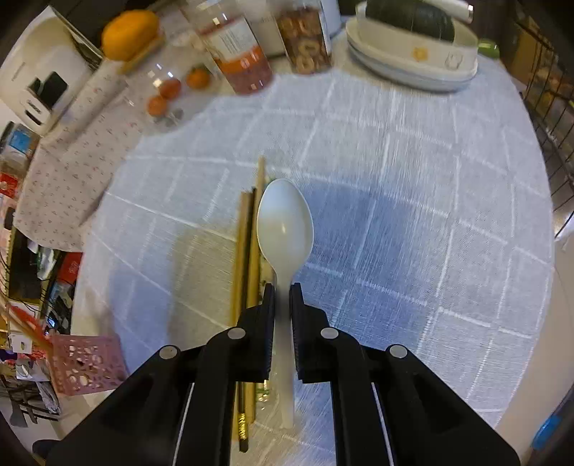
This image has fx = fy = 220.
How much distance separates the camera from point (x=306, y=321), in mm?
90
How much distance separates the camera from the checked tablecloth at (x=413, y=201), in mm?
152
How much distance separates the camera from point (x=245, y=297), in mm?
170
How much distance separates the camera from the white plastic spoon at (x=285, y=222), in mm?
142
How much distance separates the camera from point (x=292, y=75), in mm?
226
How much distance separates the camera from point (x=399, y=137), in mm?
167
